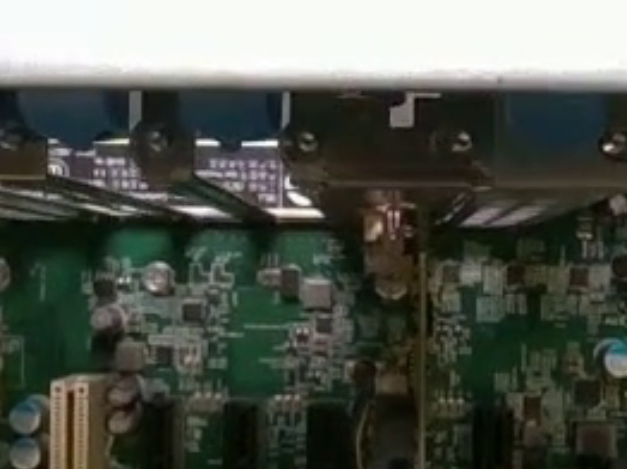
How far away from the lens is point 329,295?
235 mm

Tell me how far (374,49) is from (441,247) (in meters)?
0.15

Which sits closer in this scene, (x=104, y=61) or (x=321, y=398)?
(x=104, y=61)

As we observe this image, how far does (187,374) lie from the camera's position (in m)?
0.24

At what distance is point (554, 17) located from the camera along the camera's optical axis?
0.09m

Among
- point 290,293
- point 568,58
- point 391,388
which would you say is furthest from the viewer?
point 290,293

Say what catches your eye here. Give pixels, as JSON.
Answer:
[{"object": "gpu", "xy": [408, 455]}]

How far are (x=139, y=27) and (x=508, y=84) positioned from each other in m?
0.03

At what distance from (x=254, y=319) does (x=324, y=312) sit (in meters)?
0.02

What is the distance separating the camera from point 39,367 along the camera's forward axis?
24.0 cm

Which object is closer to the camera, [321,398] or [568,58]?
[568,58]

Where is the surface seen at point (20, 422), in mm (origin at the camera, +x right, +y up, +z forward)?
(-72, -46, 233)

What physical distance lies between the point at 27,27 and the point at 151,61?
1.2 centimetres

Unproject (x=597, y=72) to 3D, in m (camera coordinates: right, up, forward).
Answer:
(0.026, 0.015, 0.084)

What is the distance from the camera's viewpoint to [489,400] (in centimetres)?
23.3

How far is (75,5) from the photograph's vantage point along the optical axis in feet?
0.29

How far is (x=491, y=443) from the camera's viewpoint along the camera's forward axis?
8.92 inches

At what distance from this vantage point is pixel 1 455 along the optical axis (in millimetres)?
240
